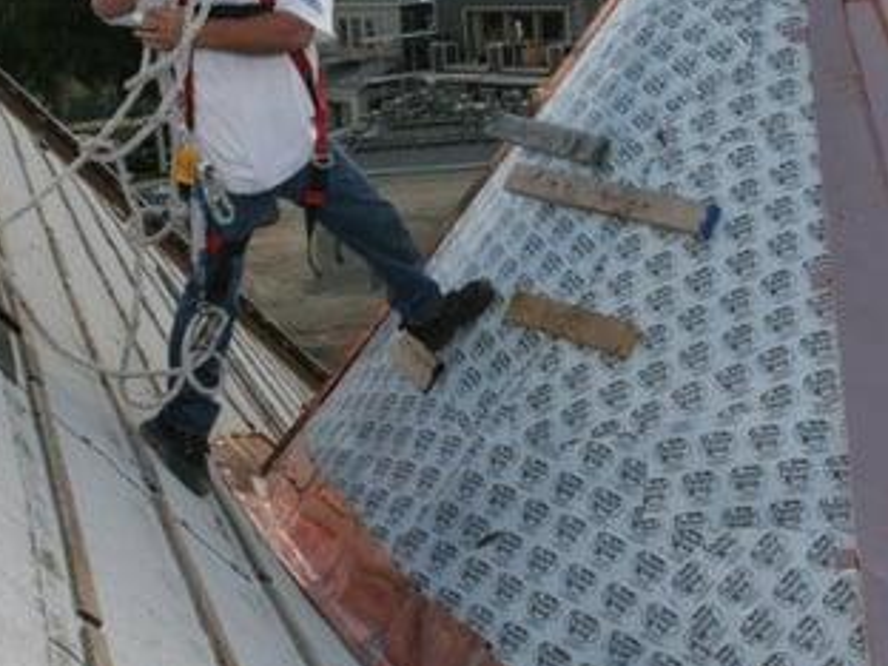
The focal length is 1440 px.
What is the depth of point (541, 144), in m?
4.094
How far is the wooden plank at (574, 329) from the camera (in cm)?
371.5
